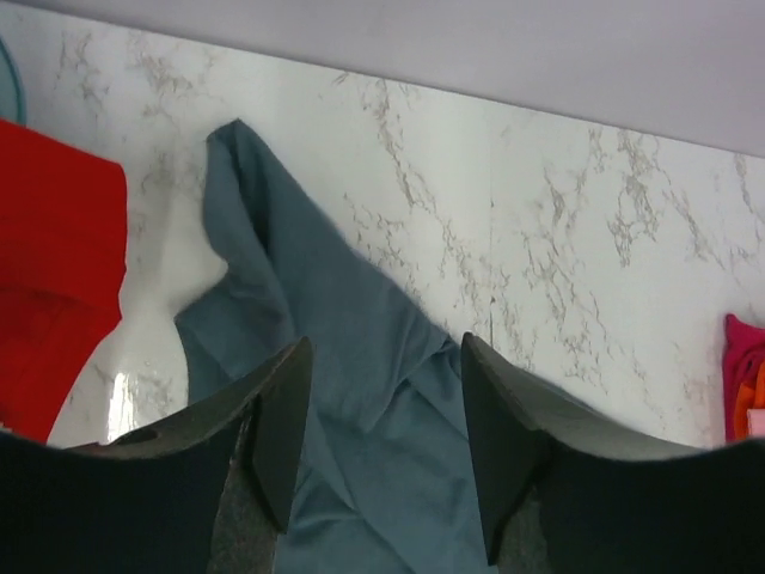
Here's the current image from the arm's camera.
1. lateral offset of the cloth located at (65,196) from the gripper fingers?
Approximately 15.1 cm left.
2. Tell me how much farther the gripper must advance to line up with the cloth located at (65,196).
Roughly 9.2 cm.
